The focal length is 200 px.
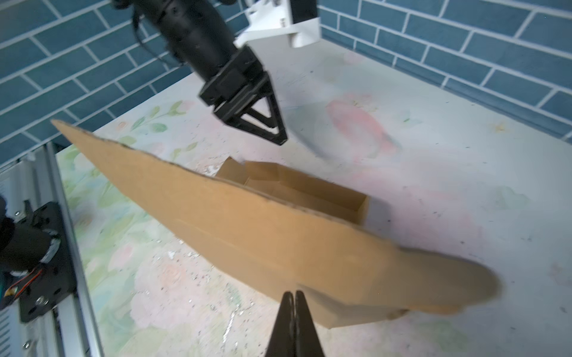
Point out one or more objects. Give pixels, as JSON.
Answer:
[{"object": "lid panel", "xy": [262, 231]}]

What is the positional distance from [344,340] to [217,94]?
30.2 cm

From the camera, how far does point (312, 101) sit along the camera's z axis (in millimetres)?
455

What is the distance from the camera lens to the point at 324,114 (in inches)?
16.97

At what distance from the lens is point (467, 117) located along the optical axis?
384 mm

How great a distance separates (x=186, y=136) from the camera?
1.478ft

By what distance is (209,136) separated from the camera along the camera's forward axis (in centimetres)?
44.1

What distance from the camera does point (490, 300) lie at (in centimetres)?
24.5

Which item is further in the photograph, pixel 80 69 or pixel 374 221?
pixel 80 69

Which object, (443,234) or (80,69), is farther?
(80,69)

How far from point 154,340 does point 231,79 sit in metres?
0.324

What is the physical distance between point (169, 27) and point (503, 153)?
1.639 ft

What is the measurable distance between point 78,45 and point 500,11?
0.815m

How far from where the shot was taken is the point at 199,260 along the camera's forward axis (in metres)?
0.311

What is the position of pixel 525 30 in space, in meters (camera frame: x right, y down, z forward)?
(0.372, -0.236, 0.321)

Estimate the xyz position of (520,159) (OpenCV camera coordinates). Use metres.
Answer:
(0.378, -0.044, 0.331)

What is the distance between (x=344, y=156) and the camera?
37.2cm

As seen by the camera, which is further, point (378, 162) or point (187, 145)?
point (187, 145)
